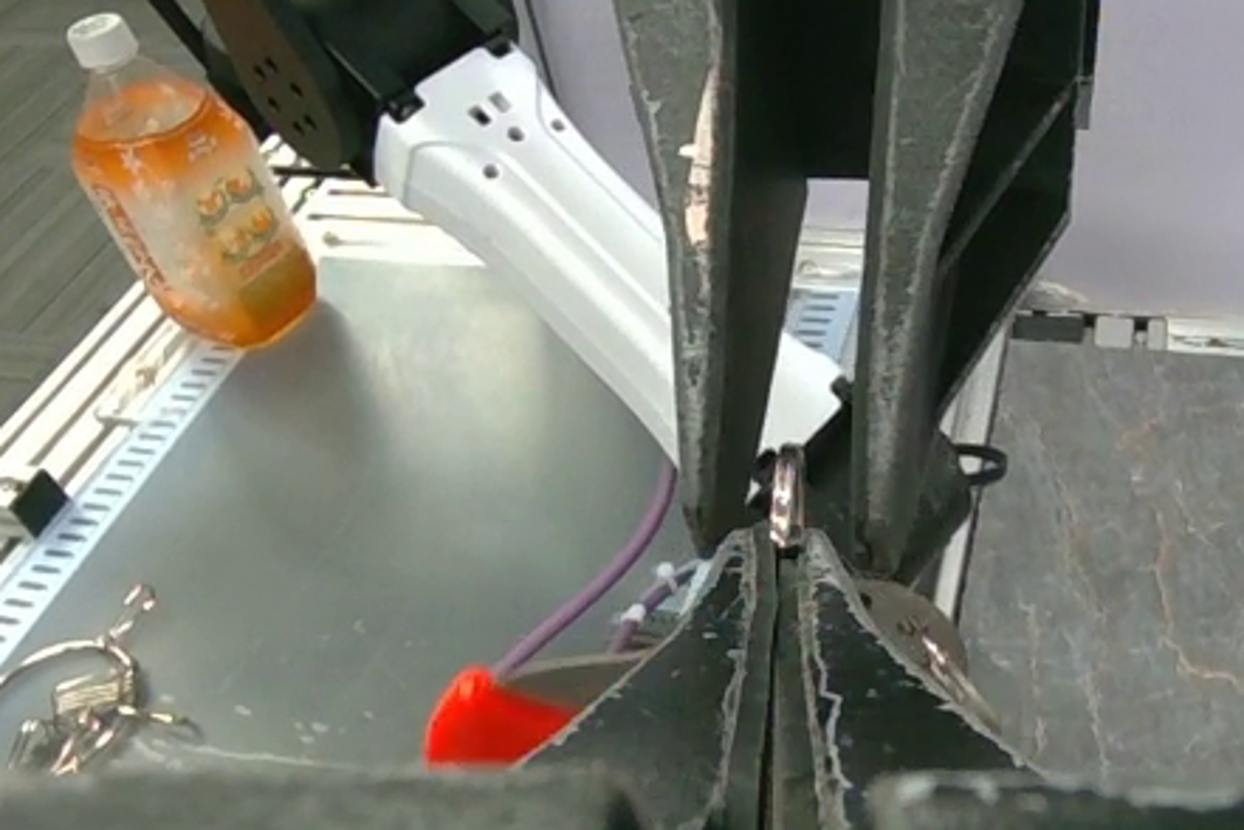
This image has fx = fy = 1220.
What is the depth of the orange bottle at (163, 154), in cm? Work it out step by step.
Real size: about 20.2 cm
Opposite edges: (80, 20), (276, 337)
Size in pixels = sqrt((276 - 80)^2 + (337 - 20)^2) = 373 px
Depth = focal length * real size / size in pixels = 1220 * 20.2 / 373 = 66.1 cm
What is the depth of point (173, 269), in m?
0.70
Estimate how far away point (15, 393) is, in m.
1.99
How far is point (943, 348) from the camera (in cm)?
17.4
